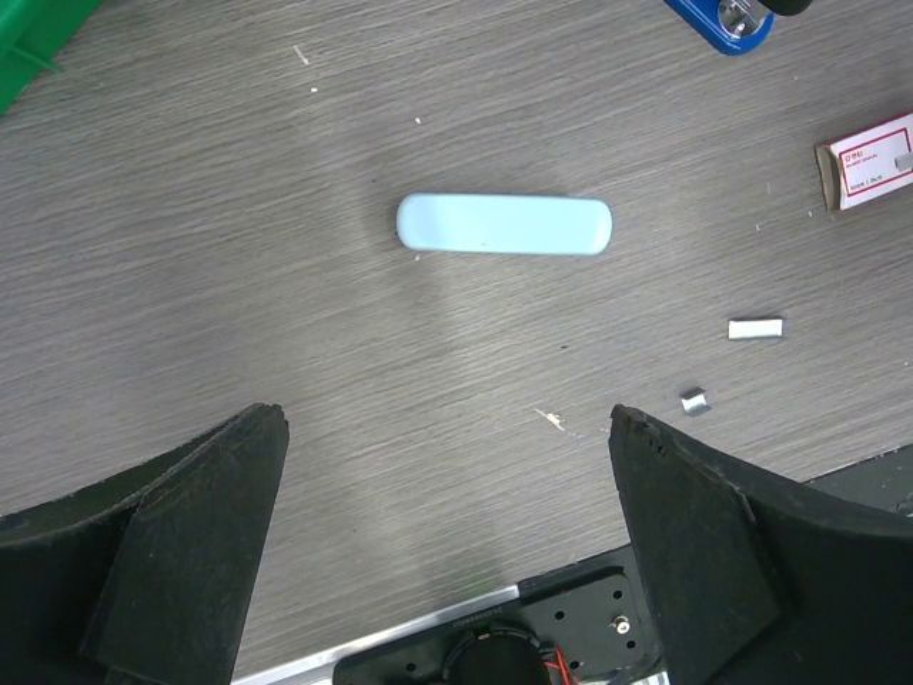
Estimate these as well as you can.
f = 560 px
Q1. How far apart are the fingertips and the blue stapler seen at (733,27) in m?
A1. 0.29 m

